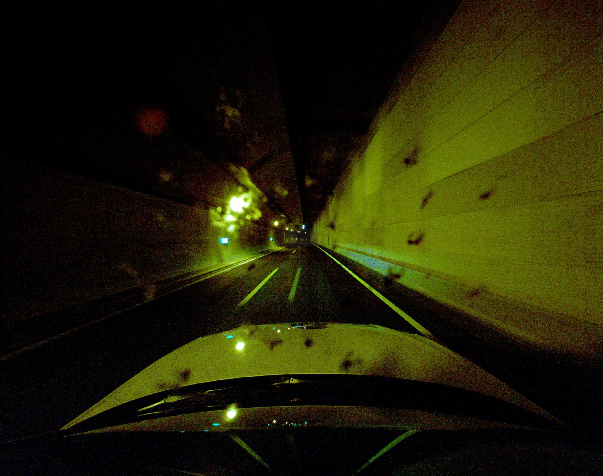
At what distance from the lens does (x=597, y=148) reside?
296 cm

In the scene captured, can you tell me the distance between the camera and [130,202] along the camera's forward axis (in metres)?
7.03

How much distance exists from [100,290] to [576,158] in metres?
9.77

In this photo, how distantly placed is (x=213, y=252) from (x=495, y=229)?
1265 centimetres

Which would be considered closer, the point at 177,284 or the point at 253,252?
the point at 177,284

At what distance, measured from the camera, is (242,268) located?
37.7ft

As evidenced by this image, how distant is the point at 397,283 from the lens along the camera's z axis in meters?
7.13

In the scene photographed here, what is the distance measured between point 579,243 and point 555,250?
1.08 feet

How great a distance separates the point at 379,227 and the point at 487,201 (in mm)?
7209

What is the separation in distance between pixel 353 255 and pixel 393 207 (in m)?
5.64

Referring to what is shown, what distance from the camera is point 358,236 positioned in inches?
668

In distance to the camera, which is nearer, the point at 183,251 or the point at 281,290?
the point at 281,290

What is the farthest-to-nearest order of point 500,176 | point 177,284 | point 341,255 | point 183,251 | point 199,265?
1. point 341,255
2. point 199,265
3. point 183,251
4. point 177,284
5. point 500,176

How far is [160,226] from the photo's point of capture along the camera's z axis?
860cm

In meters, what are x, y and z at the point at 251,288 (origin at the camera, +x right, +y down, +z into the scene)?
(-1.67, 1.57, 6.92)

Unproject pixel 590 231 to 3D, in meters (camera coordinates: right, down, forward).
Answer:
(3.82, -0.07, 3.03)

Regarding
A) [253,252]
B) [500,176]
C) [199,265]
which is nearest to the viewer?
[500,176]

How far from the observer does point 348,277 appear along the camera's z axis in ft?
27.3

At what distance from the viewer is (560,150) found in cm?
338

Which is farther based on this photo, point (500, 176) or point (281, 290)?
point (281, 290)

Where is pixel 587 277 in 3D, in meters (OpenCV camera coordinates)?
(3.82, 0.55, 3.06)

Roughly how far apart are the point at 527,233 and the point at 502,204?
2.42ft

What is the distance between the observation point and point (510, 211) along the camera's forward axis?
13.9 feet
